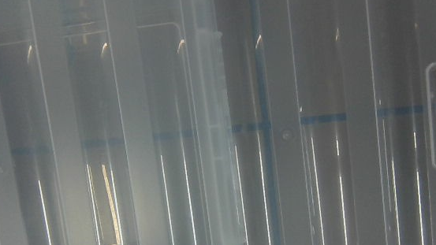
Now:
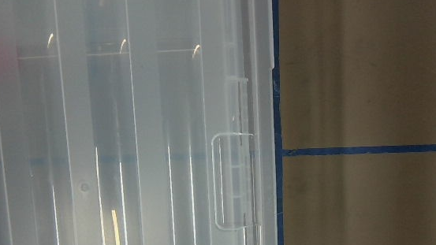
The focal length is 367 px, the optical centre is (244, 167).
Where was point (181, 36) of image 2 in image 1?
[160, 9]
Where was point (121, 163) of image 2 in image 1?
[108, 146]
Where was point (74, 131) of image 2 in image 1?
[56, 117]
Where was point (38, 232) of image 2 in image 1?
[27, 225]
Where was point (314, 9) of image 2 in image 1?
out of view
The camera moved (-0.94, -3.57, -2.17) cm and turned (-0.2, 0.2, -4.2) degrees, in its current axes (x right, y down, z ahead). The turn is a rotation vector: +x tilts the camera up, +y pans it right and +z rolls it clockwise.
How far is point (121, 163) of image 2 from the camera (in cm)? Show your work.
In image 1: (108, 146)
Lens distortion: small
Without the rotation = (108, 146) rotated by (0.2, -0.2, 4.2) degrees = (108, 135)
Shift in y = 135 - 163 = -28 px
Pixels from centre = 135 - 167 = -32 px
Depth = (focal length · move down - pixels from centre · move ahead) / shift = (367 · (-3.57) - (-32) · (-2.17)) / (-28) = (-1310.19 - 69.44) / (-28) = -1379.63 / (-28) = 49.3 cm
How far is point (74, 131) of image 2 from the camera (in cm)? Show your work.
In image 1: (56, 117)
Lens distortion: small
Without the rotation = (56, 117) rotated by (0.2, -0.2, 4.2) degrees = (59, 102)
Shift in y = 102 - 131 = -29 px
Pixels from centre = 102 - 167 = -65 px
Depth = (focal length · move down - pixels from centre · move ahead) / shift = (367 · (-3.57) - (-65) · (-2.17)) / (-29) = (-1310.19 - 141.05) / (-29) = -1451.24 / (-29) = 50.0 cm
